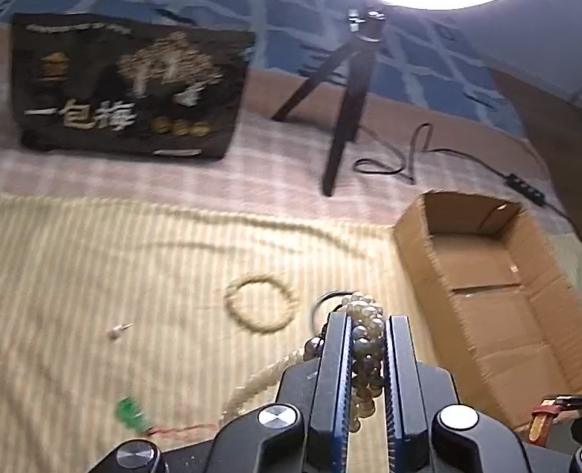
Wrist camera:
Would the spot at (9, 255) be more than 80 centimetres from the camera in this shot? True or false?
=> False
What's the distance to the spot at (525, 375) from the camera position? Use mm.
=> 414 millimetres
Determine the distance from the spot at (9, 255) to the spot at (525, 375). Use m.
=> 0.501 metres
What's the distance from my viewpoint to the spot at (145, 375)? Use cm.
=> 32.7 centimetres
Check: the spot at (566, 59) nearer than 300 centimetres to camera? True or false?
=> True
